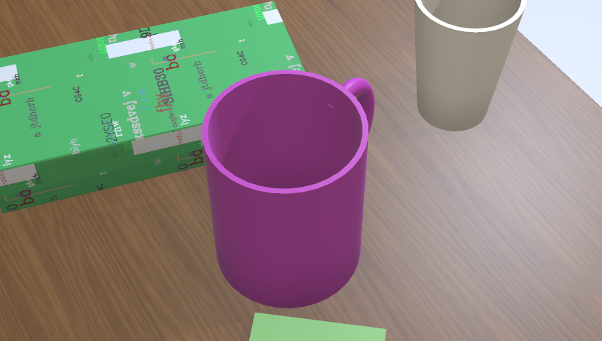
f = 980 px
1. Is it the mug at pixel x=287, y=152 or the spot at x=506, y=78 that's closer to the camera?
The mug at pixel x=287, y=152
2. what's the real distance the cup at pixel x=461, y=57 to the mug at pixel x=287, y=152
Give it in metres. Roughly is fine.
0.11 meters
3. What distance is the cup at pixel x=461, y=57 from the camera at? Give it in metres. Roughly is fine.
0.57 meters
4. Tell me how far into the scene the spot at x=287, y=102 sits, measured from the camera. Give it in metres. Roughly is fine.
0.53 meters
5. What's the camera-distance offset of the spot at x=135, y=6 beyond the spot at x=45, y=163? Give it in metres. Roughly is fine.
0.14 meters
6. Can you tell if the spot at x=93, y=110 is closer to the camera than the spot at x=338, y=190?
No
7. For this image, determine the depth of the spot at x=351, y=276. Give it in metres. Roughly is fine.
0.56 meters
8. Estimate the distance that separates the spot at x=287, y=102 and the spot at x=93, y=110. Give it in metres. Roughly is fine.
0.13 meters
